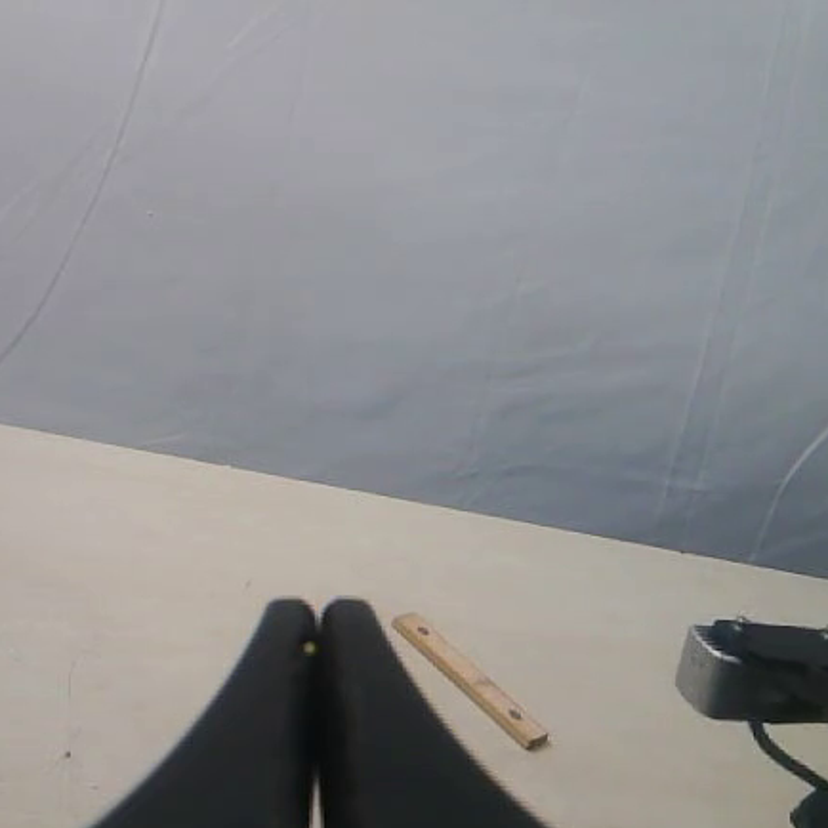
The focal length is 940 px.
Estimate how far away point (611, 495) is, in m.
1.061
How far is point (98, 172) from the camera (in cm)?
81.5
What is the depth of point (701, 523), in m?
1.100
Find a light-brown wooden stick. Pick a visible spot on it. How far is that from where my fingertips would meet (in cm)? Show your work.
Where the fingertips would meet: pixel (324, 665), depth ≈ 12.0 cm
Light-brown wooden stick: pixel (449, 659), depth ≈ 57.7 cm
Ahead = object depth − fingertip depth = 57.7 − 12.0 = 45.7 cm
Right of the fingertips ≈ 8.3 cm
Down from the fingertips ≈ 11.8 cm
Straight-line distance = √(ahead² + right² + down²) = √(45.7² + 8.3² + 11.8²) = 47.9 cm
